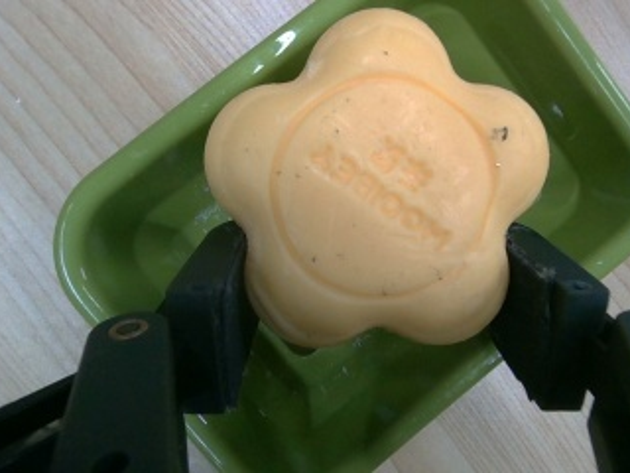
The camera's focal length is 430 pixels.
- the flower-shaped orange soap width across: 6 cm
- shallower of the flower-shaped orange soap and the green dish: The flower-shaped orange soap
